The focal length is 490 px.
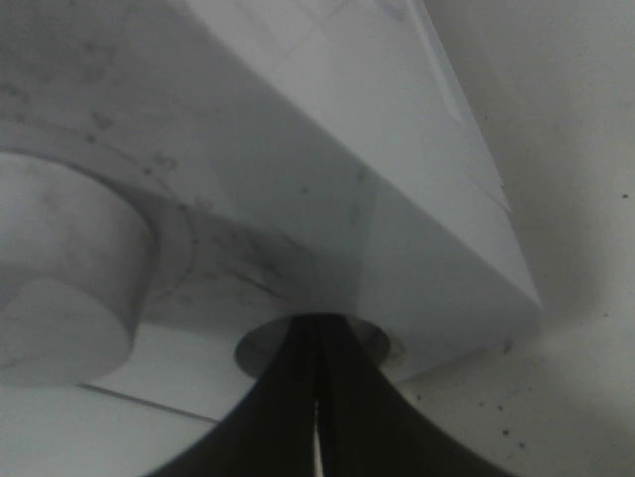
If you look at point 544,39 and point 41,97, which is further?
point 544,39

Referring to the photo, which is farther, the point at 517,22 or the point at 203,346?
the point at 517,22

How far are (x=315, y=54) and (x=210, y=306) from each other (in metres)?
0.052

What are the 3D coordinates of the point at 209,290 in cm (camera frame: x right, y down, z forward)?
(-2.0, 1.3, 9.4)

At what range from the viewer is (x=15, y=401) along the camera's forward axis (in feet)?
0.406

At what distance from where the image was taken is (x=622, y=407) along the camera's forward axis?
10.9cm

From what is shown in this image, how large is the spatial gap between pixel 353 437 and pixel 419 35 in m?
0.132

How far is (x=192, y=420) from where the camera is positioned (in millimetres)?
138

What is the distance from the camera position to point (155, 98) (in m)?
0.063

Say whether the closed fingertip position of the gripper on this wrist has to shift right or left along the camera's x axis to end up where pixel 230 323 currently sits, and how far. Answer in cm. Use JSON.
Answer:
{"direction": "left", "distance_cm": 1.8}

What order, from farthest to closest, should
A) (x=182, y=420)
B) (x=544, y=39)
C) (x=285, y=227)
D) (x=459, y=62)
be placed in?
(x=459, y=62) → (x=544, y=39) → (x=182, y=420) → (x=285, y=227)

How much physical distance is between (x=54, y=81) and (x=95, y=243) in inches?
0.83

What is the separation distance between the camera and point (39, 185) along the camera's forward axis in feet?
0.216

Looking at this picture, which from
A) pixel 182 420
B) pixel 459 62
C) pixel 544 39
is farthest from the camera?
pixel 459 62

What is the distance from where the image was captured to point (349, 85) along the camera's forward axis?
0.086 meters

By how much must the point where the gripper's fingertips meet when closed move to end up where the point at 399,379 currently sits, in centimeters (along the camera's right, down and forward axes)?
(2.1, 1.0, 0.9)

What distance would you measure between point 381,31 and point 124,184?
0.260 ft

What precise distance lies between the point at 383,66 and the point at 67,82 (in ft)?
0.222

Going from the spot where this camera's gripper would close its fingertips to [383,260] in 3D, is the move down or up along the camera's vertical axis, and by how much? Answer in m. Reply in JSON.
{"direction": "up", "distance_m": 0.024}

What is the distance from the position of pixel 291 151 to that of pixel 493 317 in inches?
2.56

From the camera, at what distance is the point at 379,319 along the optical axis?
0.107 m

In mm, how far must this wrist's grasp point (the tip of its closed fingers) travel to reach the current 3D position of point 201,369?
28

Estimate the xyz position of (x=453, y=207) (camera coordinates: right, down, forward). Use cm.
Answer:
(2.6, -0.2, 9.6)

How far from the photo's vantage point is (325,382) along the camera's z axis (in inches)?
3.65

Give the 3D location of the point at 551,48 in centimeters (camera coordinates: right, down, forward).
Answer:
(8.2, -6.0, 17.6)

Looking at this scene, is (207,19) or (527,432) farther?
(527,432)

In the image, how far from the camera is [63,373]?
7.8 centimetres
